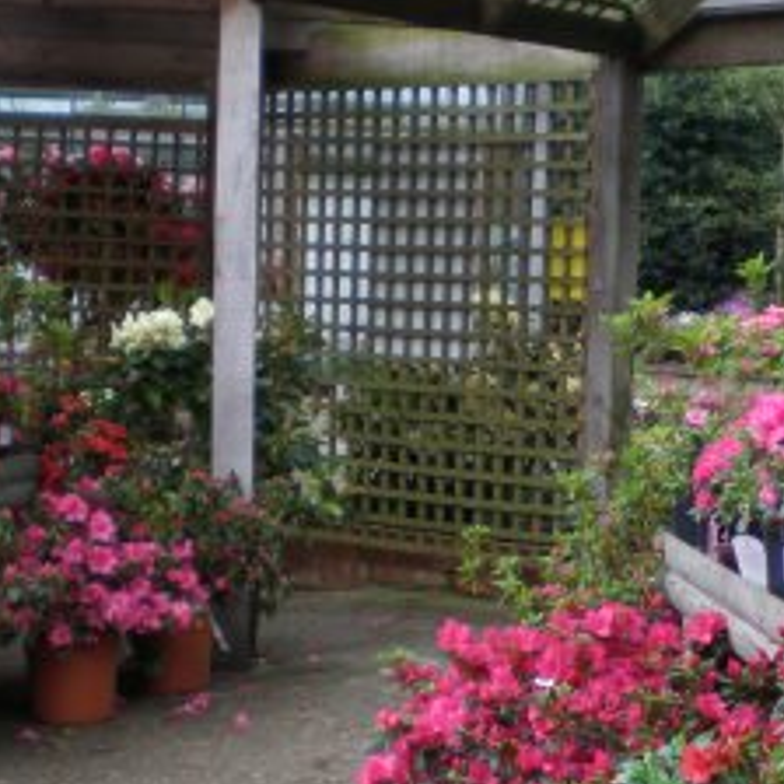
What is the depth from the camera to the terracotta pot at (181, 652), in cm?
744.1
